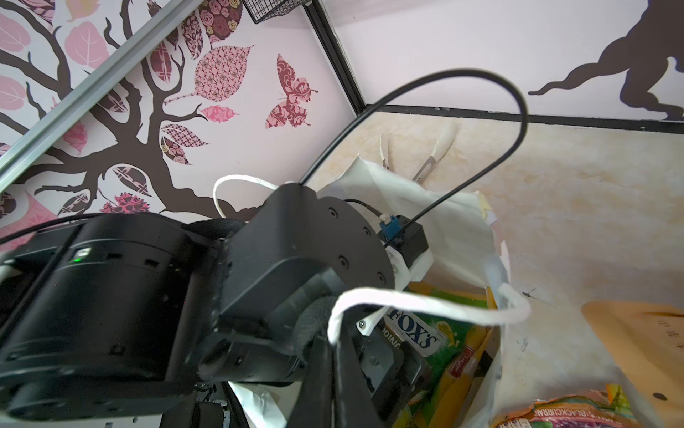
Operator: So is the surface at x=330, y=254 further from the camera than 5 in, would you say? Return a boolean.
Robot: false
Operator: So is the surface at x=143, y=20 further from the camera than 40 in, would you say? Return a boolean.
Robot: false
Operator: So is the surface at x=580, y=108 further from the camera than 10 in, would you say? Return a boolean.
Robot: true
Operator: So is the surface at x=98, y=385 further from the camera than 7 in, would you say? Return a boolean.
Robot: false
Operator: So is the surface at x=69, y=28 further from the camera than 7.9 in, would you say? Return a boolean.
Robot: true
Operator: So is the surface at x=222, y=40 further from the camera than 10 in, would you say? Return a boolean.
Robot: true
